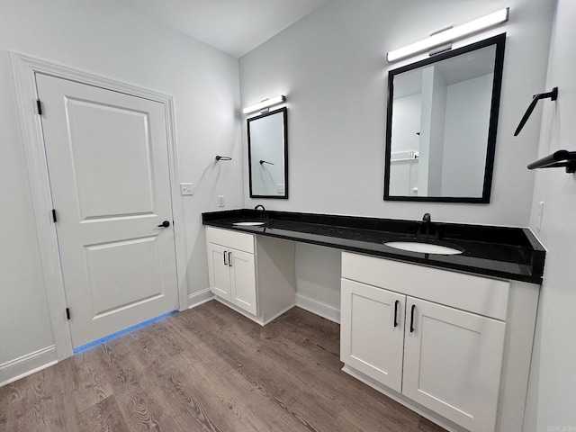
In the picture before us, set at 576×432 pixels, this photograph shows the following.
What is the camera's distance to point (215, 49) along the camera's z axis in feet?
8.08

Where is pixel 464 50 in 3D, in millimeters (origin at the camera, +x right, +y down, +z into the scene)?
(1021, -954, 1334)

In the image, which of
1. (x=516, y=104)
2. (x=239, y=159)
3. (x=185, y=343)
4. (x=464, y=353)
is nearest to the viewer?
(x=464, y=353)

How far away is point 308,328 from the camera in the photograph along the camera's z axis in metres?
2.01

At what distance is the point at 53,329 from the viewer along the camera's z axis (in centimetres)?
167

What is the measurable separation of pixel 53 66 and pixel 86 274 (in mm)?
1490

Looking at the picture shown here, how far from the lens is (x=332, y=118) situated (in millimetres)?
1951

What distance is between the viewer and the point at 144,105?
2012 mm

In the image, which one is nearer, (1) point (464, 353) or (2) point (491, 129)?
(1) point (464, 353)

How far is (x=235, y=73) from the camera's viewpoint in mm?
2660

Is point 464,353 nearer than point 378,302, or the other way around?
point 464,353

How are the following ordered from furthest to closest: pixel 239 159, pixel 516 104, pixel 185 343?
pixel 239 159 > pixel 185 343 > pixel 516 104

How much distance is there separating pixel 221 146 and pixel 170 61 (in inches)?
34.0

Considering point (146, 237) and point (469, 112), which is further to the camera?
point (146, 237)

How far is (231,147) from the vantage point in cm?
268

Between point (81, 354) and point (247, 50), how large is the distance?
3.17 metres

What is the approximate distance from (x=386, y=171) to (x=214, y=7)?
1.94 meters

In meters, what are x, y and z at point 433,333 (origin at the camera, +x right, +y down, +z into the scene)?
(0.68, 0.55, 1.09)

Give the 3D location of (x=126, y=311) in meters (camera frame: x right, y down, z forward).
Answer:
(-1.41, 0.83, 2.01)

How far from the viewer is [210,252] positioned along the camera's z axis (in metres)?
2.43

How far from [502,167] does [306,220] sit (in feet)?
4.62

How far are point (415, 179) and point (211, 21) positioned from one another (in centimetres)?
220

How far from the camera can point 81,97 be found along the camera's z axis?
170 centimetres
